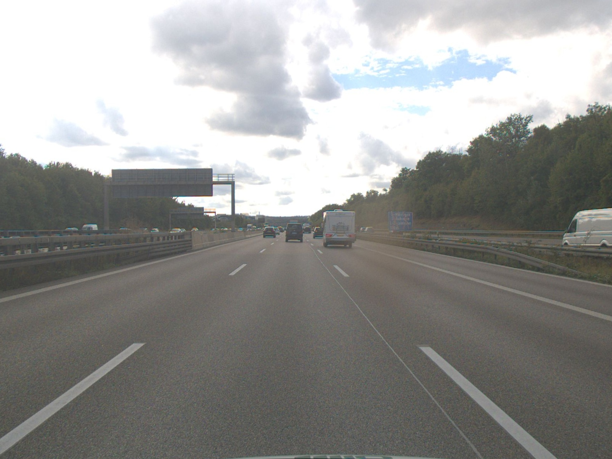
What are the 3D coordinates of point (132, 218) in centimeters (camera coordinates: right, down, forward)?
(-1009, -57, 3596)

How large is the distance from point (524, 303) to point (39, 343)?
9.39 m

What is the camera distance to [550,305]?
12525mm

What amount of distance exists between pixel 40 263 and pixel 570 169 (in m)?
65.3

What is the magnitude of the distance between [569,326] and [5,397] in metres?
8.08

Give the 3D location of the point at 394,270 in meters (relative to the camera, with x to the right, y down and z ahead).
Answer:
(3.26, 1.44, 22.66)

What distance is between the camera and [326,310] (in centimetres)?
1167

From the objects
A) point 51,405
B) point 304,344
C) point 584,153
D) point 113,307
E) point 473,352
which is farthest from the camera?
point 584,153

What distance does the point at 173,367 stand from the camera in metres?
6.76

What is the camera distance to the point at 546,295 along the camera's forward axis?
47.4 feet

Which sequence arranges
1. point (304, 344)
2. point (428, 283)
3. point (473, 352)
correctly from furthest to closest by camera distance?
point (428, 283)
point (304, 344)
point (473, 352)

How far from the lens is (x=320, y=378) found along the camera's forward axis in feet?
20.6

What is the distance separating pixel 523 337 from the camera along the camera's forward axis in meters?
8.74

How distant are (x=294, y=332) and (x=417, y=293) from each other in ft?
20.8

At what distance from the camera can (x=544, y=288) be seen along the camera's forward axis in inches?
637

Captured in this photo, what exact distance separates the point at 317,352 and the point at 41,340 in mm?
3774

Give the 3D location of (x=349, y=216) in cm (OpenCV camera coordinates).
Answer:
(335, -94, 4701)

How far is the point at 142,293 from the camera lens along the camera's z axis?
46.3ft

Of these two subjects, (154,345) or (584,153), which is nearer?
(154,345)

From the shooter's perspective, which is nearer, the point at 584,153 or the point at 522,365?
the point at 522,365

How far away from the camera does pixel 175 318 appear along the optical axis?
34.3 ft

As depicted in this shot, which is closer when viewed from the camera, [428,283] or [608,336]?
[608,336]

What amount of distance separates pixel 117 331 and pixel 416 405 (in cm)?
513
